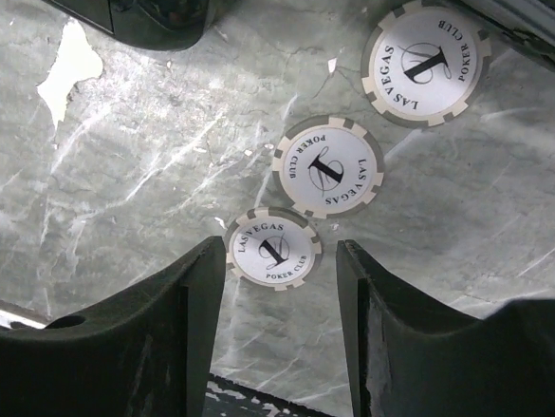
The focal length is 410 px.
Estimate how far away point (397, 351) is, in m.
0.062
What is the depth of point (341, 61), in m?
0.133
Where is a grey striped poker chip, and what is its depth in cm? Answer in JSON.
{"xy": [270, 238], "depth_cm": 16.7}
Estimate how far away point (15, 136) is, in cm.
15.4
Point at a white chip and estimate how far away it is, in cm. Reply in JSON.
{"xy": [427, 50], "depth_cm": 12.7}
